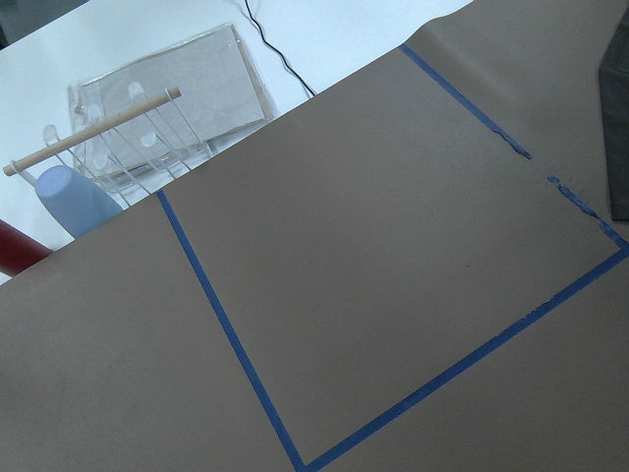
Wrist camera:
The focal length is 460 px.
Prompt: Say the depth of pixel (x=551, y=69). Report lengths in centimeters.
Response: 59.5 cm

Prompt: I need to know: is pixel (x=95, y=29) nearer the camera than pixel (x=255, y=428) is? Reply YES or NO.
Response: NO

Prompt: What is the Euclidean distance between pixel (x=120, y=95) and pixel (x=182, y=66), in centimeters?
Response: 13.0 cm

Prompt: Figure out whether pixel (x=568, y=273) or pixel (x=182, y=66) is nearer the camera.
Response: pixel (x=568, y=273)

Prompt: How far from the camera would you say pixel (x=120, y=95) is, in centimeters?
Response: 86.8 cm

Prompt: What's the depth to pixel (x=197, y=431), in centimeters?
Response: 47.4 cm

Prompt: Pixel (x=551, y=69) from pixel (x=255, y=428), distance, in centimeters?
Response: 57.1 cm

